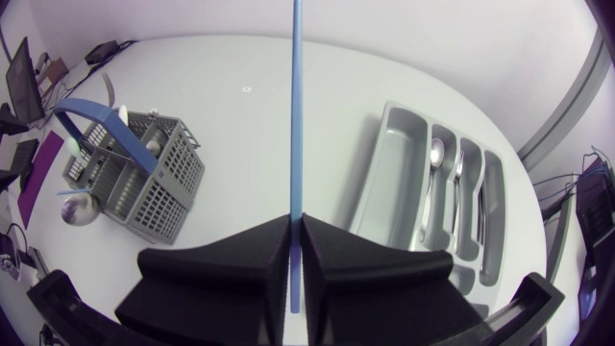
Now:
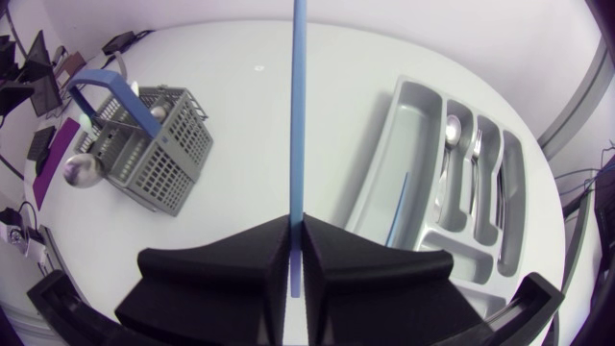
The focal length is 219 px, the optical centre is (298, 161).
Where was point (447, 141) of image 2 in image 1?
[431, 164]
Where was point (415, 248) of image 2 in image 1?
hidden
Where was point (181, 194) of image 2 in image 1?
[176, 223]
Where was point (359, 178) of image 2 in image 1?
[349, 204]
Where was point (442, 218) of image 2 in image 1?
[426, 239]
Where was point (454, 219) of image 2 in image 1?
[437, 239]
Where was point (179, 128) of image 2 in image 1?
[173, 160]
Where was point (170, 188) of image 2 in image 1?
[166, 219]
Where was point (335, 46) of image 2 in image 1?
[322, 66]
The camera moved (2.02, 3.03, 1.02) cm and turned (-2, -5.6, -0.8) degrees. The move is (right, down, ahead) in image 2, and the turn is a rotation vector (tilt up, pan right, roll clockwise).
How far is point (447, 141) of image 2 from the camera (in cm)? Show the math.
In image 1: (431, 164)
Lens distortion: too large to triangulate
Estimated depth ~ 30.4 cm
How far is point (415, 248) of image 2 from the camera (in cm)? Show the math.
In image 1: hidden, so can't triangulate
Estimated depth ~ 20.4 cm
